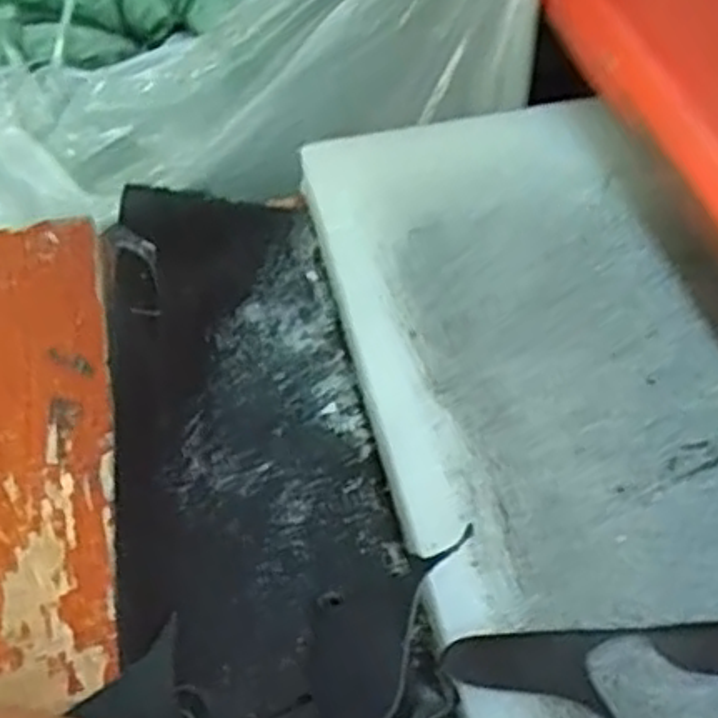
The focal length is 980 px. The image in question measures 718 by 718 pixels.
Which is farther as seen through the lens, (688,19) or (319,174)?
(319,174)

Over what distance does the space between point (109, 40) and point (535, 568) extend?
0.796 meters

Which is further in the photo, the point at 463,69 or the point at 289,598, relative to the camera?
the point at 463,69

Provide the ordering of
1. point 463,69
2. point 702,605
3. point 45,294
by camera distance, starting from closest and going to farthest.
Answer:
point 702,605
point 45,294
point 463,69

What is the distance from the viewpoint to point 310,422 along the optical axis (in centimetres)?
53.6

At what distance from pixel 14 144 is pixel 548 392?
521 millimetres

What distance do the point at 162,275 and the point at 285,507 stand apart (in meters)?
0.159

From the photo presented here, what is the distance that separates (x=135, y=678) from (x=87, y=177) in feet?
1.660

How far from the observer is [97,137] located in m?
0.798

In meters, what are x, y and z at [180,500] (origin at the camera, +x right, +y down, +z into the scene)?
(-0.087, 0.069, 0.486)

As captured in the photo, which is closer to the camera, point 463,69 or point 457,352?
point 457,352

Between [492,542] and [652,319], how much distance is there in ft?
0.531

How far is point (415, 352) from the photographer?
519 mm

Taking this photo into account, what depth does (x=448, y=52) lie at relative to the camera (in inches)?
24.49

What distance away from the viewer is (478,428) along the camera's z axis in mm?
486

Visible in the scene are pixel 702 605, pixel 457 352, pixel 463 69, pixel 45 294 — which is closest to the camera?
pixel 702 605

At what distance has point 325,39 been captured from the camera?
623mm

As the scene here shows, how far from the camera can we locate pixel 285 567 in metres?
0.477

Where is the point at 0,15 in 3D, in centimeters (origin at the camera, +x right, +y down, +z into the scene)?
(-35.5, -34.1, 98.9)

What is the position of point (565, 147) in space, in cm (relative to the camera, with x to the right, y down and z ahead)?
(13.0, -13.3, 61.1)

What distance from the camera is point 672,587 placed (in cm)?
42.8

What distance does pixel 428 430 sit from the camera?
0.490 m

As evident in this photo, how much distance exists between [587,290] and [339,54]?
0.724 ft
